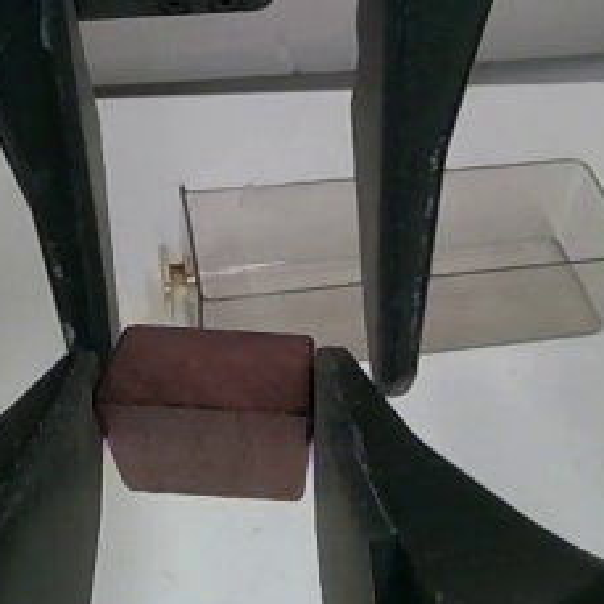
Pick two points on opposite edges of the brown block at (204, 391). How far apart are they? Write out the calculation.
Actual size: about 2.4 cm
Endpoints: (198, 495), (208, 331)
Size in pixels = sqrt((208 - 198)^2 + (495 - 331)^2) = 164 px
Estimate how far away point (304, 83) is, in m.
0.82
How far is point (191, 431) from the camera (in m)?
0.14
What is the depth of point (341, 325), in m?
0.52
